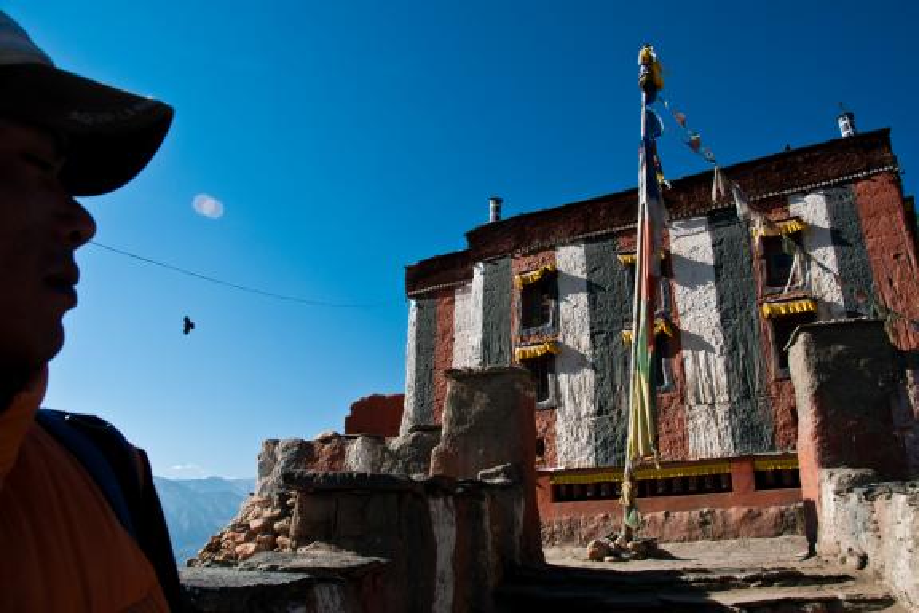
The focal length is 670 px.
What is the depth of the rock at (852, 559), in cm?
677.5
